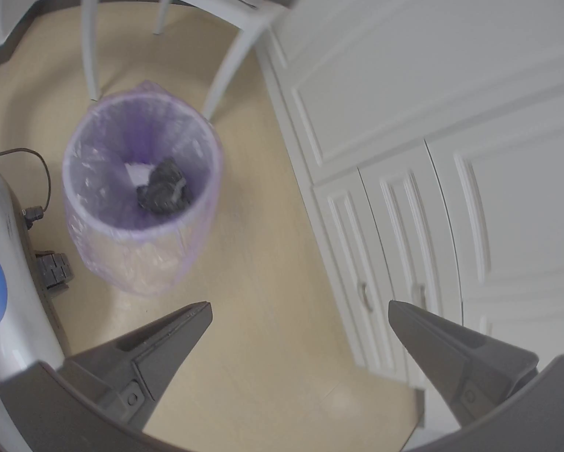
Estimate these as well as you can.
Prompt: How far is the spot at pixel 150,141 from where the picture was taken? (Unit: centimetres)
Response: 28.7

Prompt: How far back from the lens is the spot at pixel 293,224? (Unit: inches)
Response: 25.8

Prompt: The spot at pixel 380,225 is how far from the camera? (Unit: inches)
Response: 18.0

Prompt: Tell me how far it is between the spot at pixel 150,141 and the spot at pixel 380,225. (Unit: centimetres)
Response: 54.6

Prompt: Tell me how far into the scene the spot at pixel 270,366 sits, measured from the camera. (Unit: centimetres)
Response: 51.5

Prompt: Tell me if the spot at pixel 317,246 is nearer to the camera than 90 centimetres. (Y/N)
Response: Y

